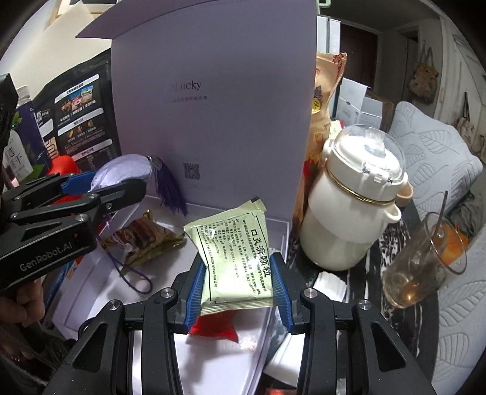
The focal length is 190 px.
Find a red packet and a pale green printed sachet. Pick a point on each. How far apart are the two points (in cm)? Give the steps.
Red packet: pixel (216, 328), depth ≈ 14.4 cm
Pale green printed sachet: pixel (236, 259), depth ≈ 11.6 cm
Difference across the image ≈ 8.0 cm
Depth difference = 14.4 − 11.6 = 2.8 cm
Total distance = √(difference across the image² + depth difference²) = √(8.0² + 2.8²) = 8.5 cm
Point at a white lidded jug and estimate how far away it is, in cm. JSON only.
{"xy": [353, 207], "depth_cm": 13.9}
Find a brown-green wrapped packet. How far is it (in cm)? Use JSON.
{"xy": [148, 240], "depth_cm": 19.9}
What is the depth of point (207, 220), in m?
0.13
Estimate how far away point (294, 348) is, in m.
0.13
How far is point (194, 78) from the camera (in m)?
0.13
